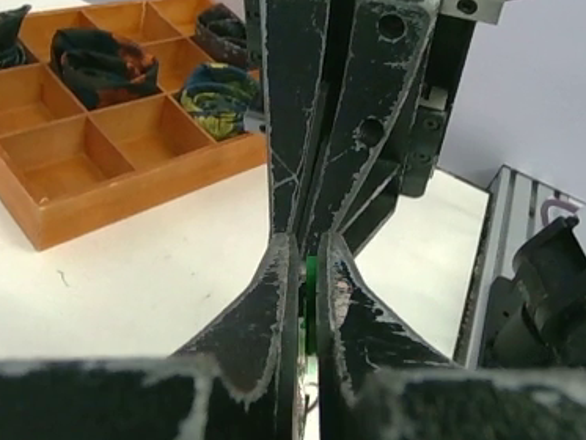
What is the distance between the camera and the spot at <585, 256>? (Unit: inches)
Answer:
16.7 inches
Tell me the distance from the camera to the spot at <553, 43>. (Unit: inches)
Answer:
25.7 inches
How far is the spot at <113, 300> beyond the spot at <431, 123> as seen from the camera? (Unit: inches)
Answer:
10.7 inches
